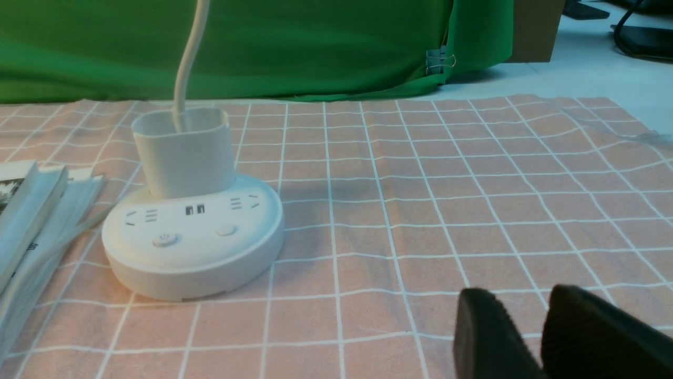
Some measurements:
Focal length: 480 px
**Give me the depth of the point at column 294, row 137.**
53.0 centimeters

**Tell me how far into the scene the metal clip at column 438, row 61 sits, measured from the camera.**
61.8 centimeters

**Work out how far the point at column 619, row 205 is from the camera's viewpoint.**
42.6 centimeters

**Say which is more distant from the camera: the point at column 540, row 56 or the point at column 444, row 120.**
The point at column 540, row 56

